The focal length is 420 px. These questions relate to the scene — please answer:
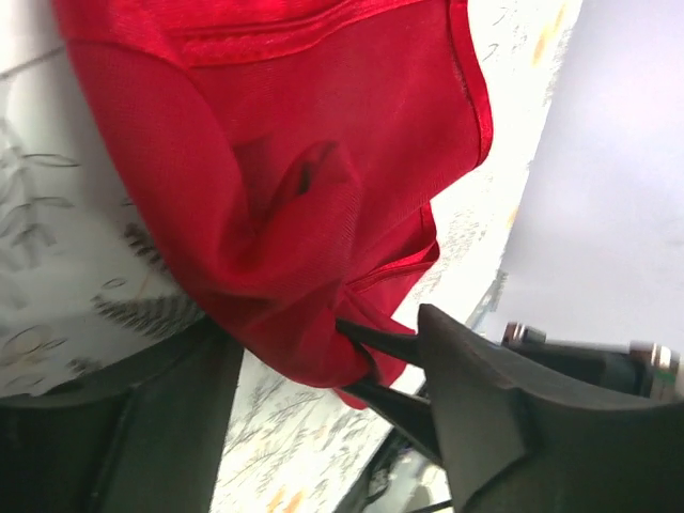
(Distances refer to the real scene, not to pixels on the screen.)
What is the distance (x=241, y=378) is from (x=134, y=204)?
3.72 inches

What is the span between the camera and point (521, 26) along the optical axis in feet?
0.921

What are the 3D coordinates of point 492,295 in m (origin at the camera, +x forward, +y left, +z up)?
(0.668, -0.253, -0.056)

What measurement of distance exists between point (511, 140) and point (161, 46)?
0.364 metres

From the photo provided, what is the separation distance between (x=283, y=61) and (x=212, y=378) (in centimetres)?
9.1

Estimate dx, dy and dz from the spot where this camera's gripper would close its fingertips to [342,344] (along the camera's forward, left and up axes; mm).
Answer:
(27, -5, -17)

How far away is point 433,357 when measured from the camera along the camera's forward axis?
0.125 meters

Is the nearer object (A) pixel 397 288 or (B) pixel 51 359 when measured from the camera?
(B) pixel 51 359

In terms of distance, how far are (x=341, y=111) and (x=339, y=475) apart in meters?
0.315

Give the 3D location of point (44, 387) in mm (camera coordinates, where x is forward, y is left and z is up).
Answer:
(102, 71, -31)

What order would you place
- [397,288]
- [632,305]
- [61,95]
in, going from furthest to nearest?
[632,305], [397,288], [61,95]

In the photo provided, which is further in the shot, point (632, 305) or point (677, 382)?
point (632, 305)

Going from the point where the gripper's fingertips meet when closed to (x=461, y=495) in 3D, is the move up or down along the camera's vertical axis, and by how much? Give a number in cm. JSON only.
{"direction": "down", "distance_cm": 3.8}

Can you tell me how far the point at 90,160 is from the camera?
0.296ft

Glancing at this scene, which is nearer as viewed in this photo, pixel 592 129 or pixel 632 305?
pixel 592 129

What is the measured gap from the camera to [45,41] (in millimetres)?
76

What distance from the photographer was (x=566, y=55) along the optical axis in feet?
1.491

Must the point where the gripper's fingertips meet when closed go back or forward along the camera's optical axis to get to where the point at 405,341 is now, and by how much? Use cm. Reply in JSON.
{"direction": "forward", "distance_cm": 2.2}

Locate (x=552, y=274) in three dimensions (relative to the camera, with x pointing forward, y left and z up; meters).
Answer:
(0.622, -0.326, -0.020)

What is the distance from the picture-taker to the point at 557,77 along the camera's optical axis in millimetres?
434

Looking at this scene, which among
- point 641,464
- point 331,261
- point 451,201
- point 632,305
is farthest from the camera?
point 632,305

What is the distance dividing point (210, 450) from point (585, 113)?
534 mm

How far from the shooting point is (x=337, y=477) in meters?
0.352

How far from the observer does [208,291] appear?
0.108 m

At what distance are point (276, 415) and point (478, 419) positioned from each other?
0.146 m

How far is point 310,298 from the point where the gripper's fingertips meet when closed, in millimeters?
31

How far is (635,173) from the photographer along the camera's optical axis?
47.8 cm
